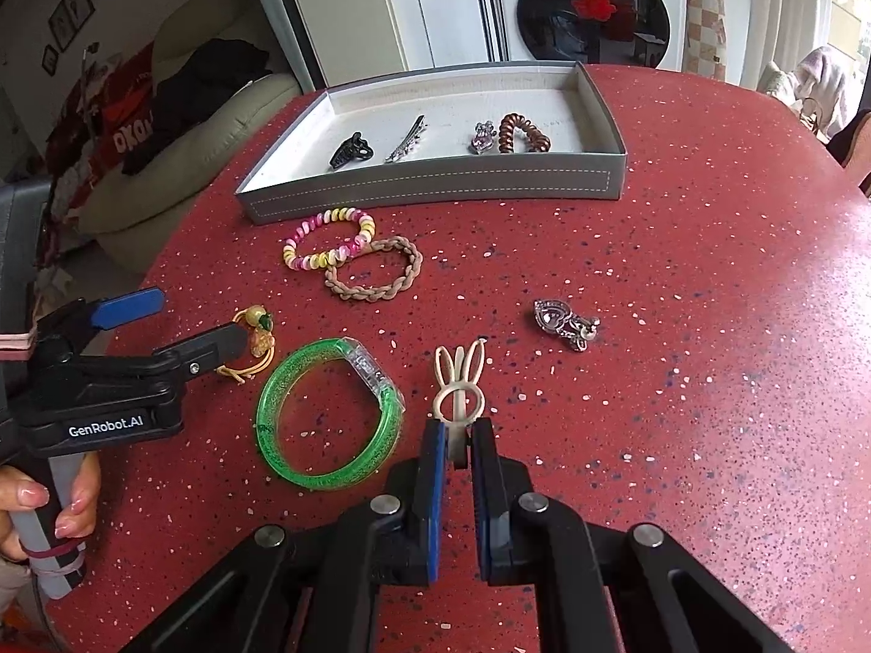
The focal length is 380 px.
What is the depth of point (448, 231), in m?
0.228
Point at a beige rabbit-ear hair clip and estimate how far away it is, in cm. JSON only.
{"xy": [459, 384], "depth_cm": 13.8}
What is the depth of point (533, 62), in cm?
30.9
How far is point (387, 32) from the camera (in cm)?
74.3
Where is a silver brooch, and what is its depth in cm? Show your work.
Pixel: (563, 320)
Edges: (533, 308), (594, 339)
Size in pixels = √((594 - 533)² + (339 - 308)²) = 68 px
True size ≈ 3.3 cm
Distance = focal length × true size / size in pixels = 380 × 3.3 / 68 = 18.4 cm
